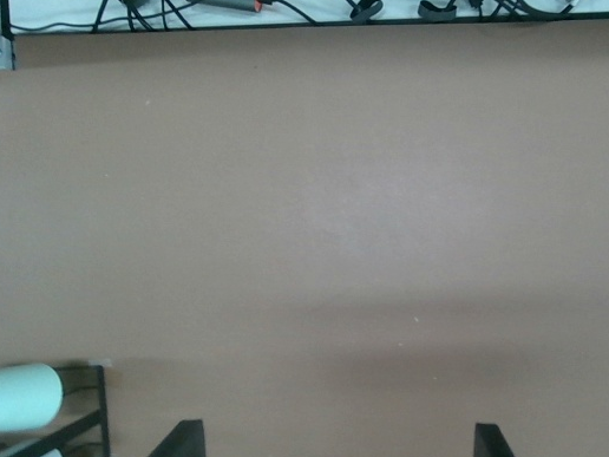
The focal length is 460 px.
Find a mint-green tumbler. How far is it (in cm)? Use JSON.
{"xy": [25, 396], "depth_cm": 50.0}
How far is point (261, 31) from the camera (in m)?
0.58
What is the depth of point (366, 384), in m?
0.60
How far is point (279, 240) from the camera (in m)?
0.59
